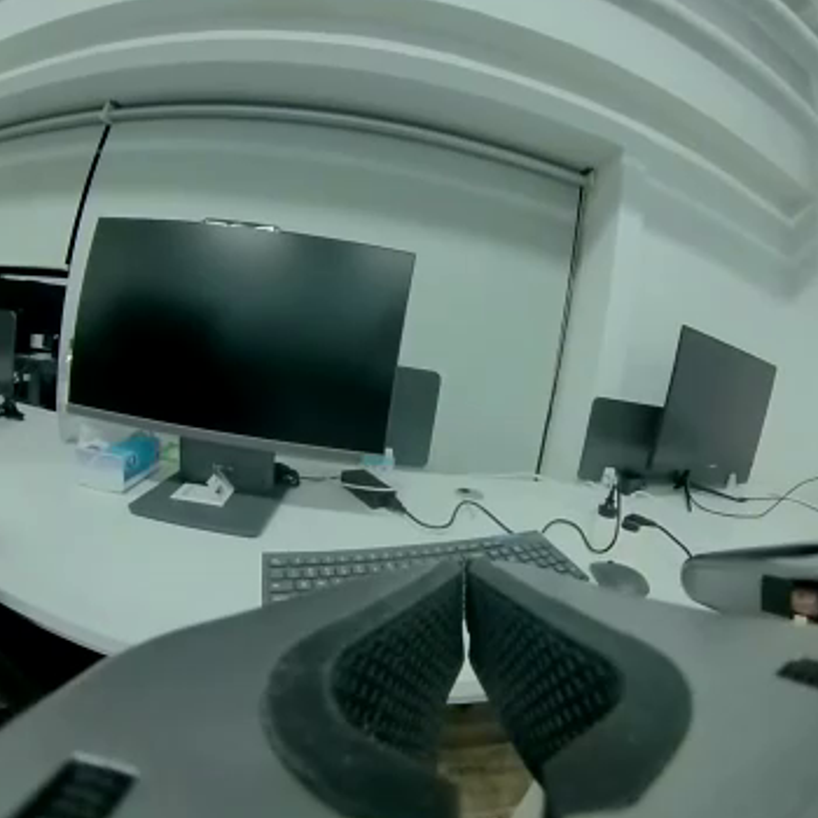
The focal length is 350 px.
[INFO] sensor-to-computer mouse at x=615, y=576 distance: 456 mm
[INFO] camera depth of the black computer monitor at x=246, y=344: 457 mm
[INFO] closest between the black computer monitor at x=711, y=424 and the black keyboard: The black keyboard
